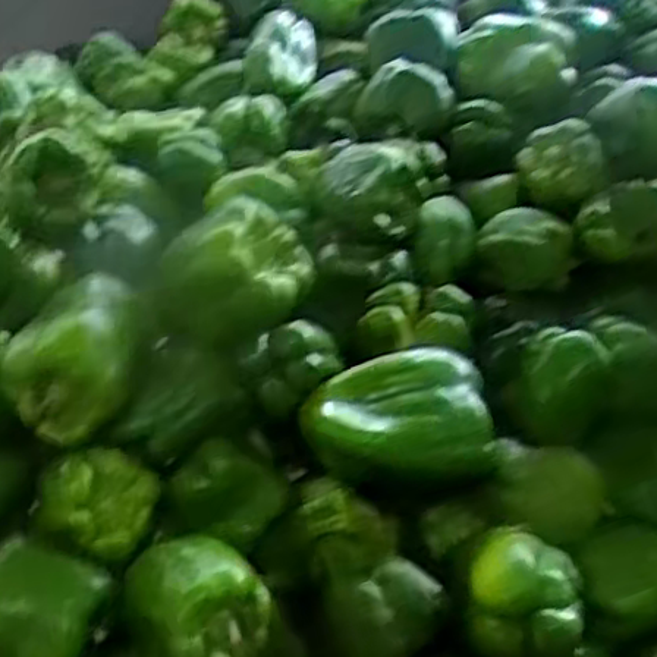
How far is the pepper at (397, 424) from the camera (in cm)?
59.8
